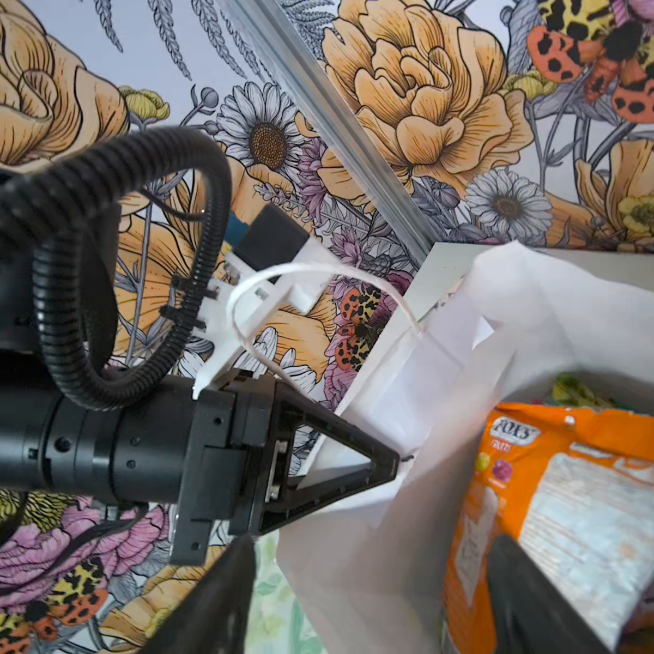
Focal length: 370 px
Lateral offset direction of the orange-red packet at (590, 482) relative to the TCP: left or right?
Right.
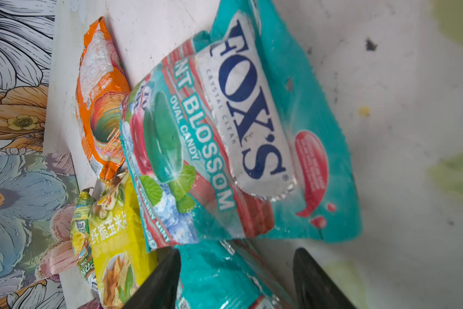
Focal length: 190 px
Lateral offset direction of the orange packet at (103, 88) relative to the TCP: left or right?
Left.
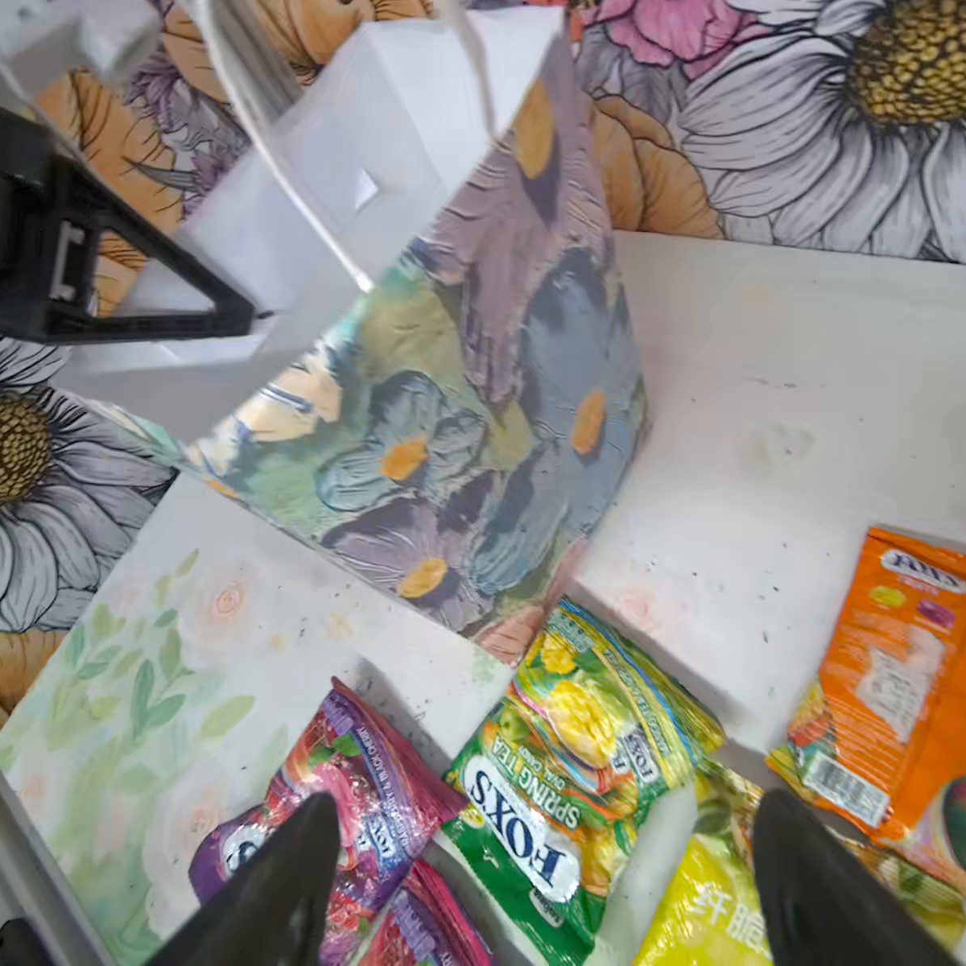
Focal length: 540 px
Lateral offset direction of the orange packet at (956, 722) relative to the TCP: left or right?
Right.
